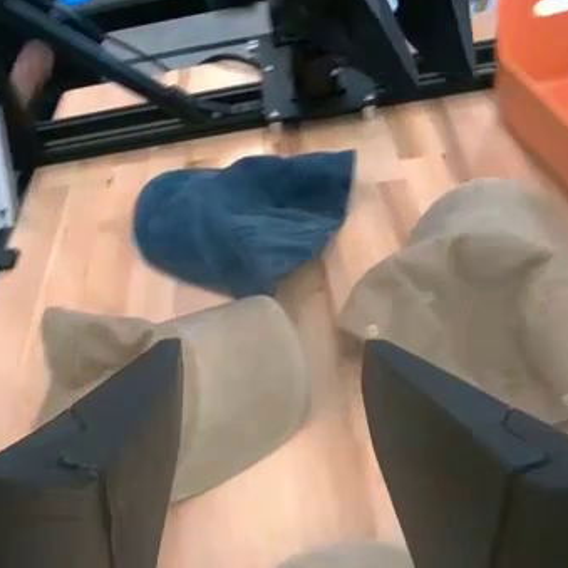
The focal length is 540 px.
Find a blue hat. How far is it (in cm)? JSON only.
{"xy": [248, 216], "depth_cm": 47.5}
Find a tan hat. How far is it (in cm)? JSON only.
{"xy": [196, 382], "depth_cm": 38.3}
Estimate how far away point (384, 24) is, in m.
0.259
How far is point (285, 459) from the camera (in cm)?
37.5
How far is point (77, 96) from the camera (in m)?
0.781
